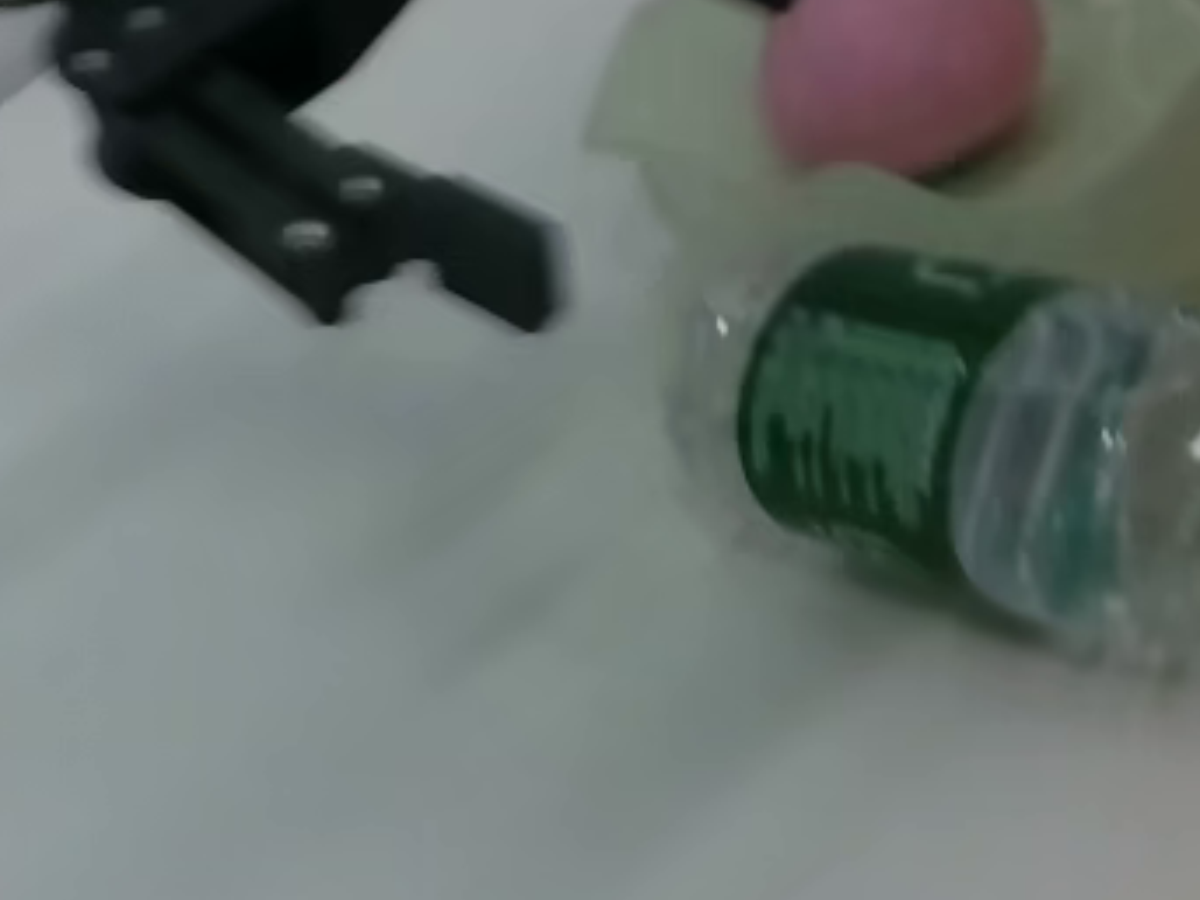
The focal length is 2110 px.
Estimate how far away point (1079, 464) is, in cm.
34.2
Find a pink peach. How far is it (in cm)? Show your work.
Pixel: (904, 36)
Edges: (764, 47), (1044, 47)
Size in the image = 1044 - 764 = 280 px
Real size: about 6.3 cm
Depth = focal length * real size / size in the image = 2110 * 6.3 / 280 = 47.5 cm
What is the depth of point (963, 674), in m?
0.39
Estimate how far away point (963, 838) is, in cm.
36.0
